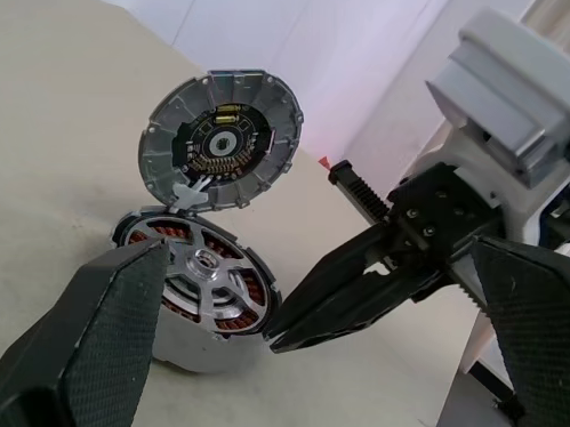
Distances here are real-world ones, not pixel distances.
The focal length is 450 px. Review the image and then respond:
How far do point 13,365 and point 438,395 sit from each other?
31.4 cm

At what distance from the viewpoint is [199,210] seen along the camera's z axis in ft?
0.782

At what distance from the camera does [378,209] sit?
0.671 feet

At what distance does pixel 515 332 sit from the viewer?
0.087 m

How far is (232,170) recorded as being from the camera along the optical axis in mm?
225

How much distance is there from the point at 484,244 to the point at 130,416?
0.264 ft

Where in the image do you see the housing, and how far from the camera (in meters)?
(190, 336), 0.198 meters

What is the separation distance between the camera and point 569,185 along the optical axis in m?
0.192

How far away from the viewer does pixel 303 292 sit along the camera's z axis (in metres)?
0.185

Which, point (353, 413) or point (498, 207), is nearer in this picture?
point (498, 207)

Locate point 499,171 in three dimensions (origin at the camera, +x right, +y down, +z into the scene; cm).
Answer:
(7.9, -1.6, 16.7)

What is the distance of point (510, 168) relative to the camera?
15.3 centimetres

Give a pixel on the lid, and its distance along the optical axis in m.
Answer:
(222, 139), 0.209 m

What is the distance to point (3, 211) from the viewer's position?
221 millimetres

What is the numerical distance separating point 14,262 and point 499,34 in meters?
0.213

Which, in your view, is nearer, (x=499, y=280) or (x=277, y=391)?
(x=499, y=280)

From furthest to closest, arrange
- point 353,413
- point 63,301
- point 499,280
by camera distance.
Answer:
point 353,413
point 499,280
point 63,301

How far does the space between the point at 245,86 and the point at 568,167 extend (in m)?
0.126

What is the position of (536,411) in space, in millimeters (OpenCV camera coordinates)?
(45, 35, 80)
